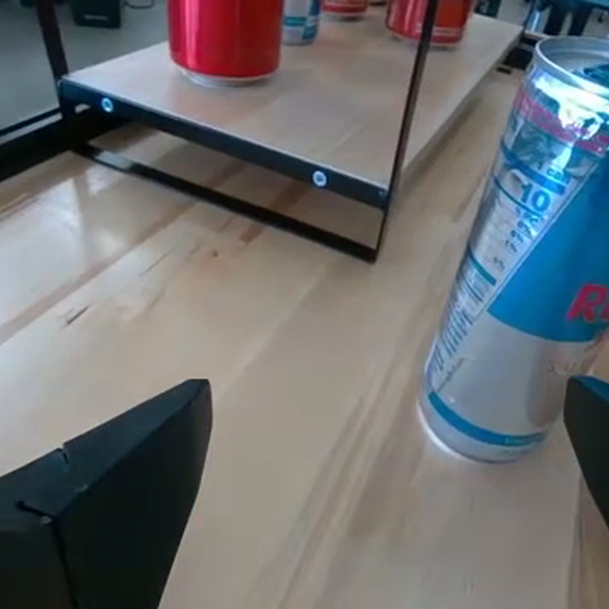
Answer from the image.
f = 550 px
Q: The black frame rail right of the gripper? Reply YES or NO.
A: NO
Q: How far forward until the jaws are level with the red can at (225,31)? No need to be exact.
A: 236mm
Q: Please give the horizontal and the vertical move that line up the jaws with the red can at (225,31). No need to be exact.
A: 76mm to the left, 97mm up
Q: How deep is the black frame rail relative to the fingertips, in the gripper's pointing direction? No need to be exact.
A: 186mm
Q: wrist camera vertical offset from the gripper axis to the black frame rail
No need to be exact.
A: 32mm up
